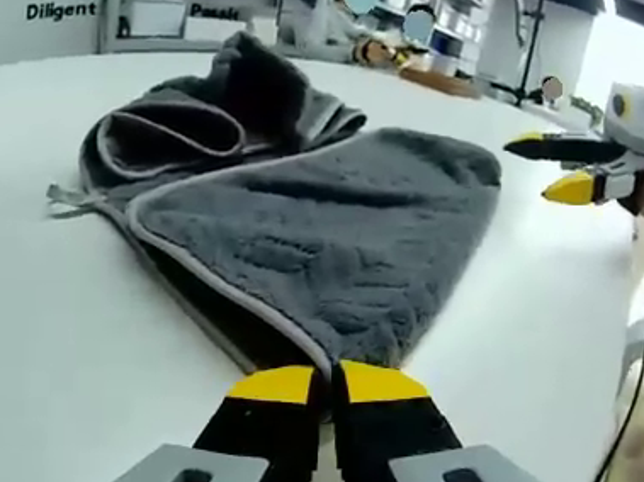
Order the grey towel seen at (301, 231) and the spot at pixel (128, 33) by distance to the camera: which is closest?

Closer: the grey towel seen at (301, 231)

Can you tell how far the spot at pixel (17, 133) is from the camera? I need it in centimetres.

27.3 cm from the camera.

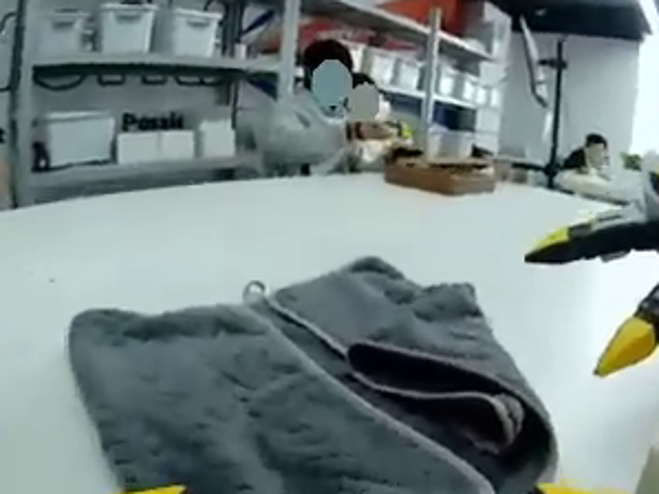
Order the spot at pixel (393, 67) and the grey towel seen at (305, 422) by distance to the camera: which is closest?

Closer: the grey towel seen at (305, 422)

Can you tell how far the spot at pixel (638, 34) is from the camera? I need it in centimetres.

434.6 cm from the camera.

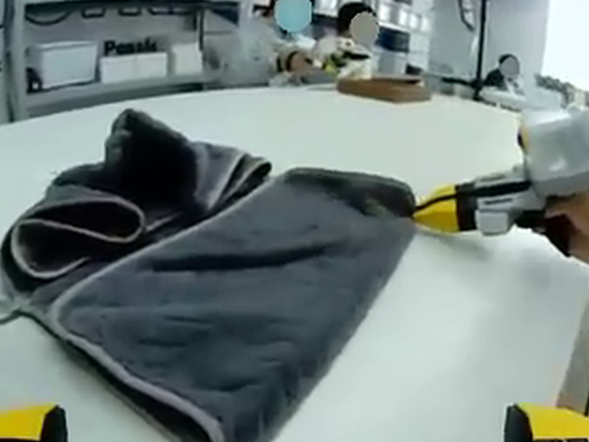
Order the towel seen at (210, 274) and the spot at pixel (189, 201) by distance to the camera: which is closest?

Closer: the towel seen at (210, 274)

Can you tell how far the spot at pixel (544, 312) is from the camera? I need it in centimetres.

27.4 cm from the camera.

